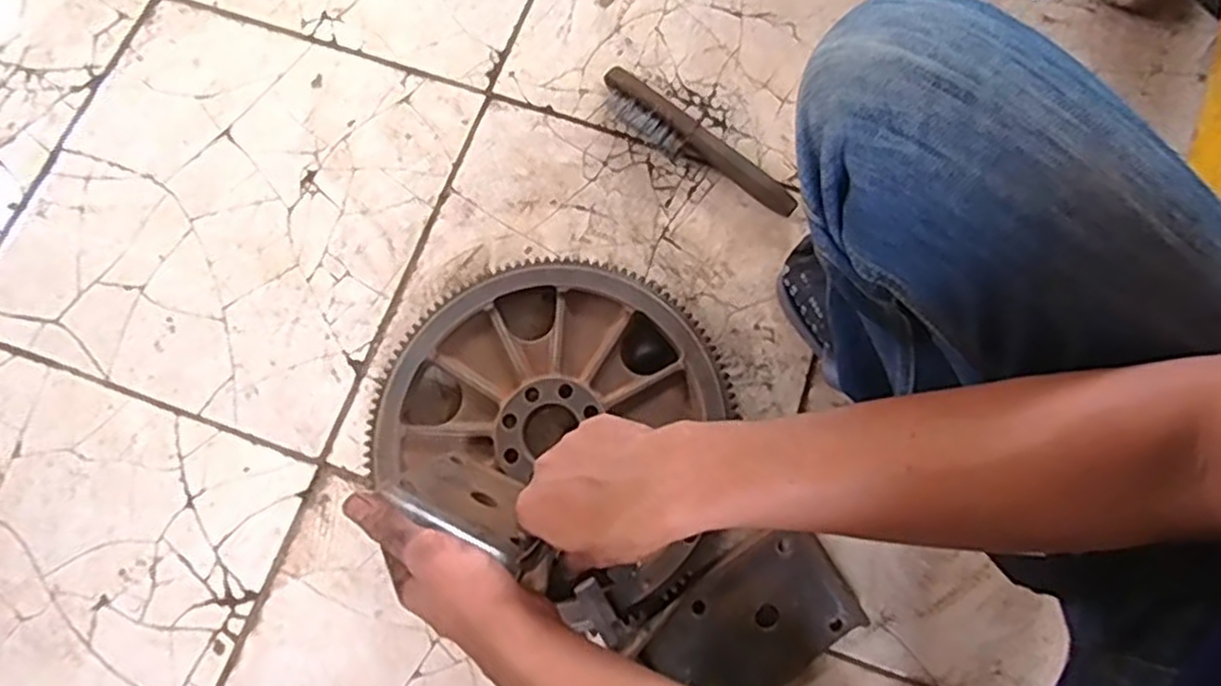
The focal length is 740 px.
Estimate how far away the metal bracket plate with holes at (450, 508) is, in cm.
50.4
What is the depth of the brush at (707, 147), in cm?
77.0
